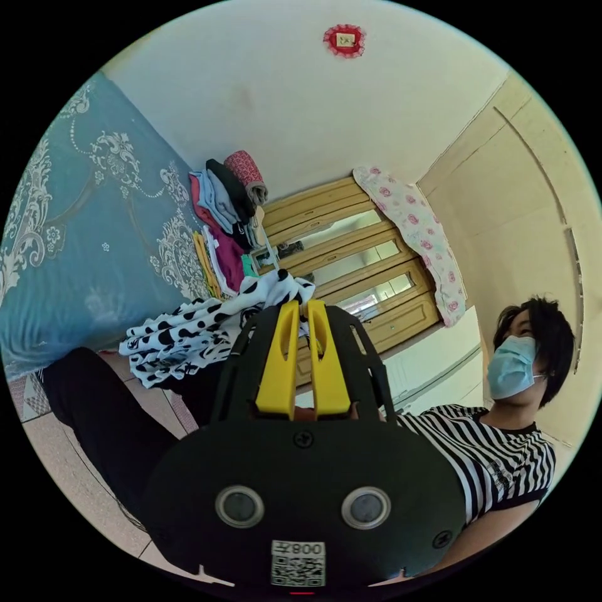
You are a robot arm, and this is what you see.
Determine whether the surface at (387, 315) is located at a distance greater than 3.9 metres from the camera. Answer yes or no.
no
Locate the wooden cabinet with one point.
(351, 263)
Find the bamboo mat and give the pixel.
I can't tell, because I don't see any bamboo mat.
